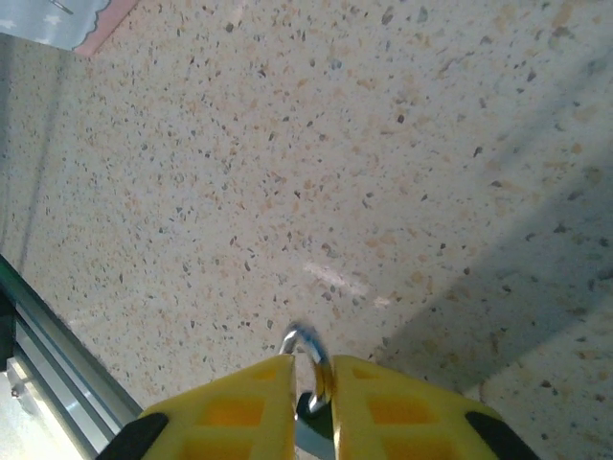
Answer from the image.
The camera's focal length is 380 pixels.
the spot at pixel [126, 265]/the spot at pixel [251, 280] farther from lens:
the spot at pixel [126, 265]
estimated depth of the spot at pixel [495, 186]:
9 centimetres
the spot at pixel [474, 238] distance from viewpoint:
9 centimetres
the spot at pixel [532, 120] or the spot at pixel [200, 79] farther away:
the spot at pixel [200, 79]
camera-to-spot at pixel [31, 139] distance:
26 centimetres
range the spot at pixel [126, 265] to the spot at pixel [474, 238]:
17 centimetres
